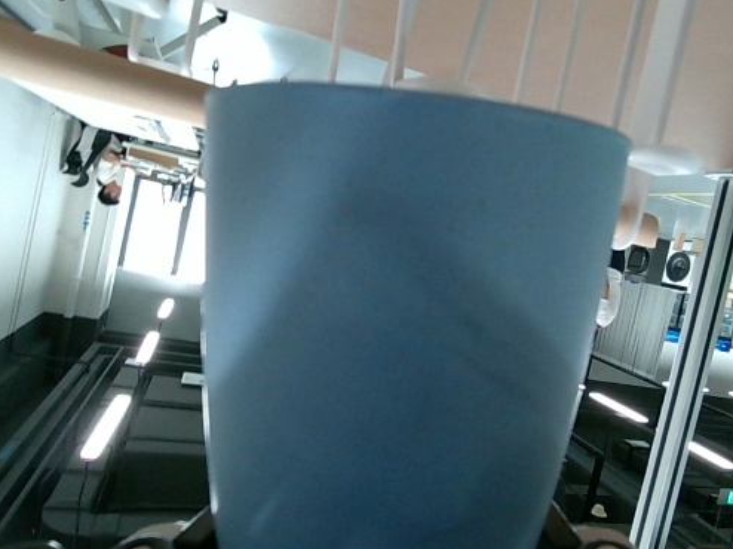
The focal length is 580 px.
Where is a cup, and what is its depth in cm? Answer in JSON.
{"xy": [393, 344], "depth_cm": 8.9}
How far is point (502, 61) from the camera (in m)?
0.576
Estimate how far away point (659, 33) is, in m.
0.201
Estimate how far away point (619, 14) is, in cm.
41.7
